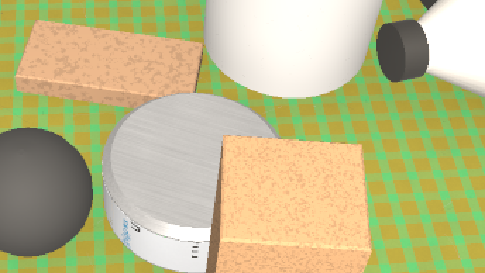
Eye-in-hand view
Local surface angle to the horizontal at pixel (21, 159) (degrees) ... 8
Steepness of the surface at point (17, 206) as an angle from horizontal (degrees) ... 49
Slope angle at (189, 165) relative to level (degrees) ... 0
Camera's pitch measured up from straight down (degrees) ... 40
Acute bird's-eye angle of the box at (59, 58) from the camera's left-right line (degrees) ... 6
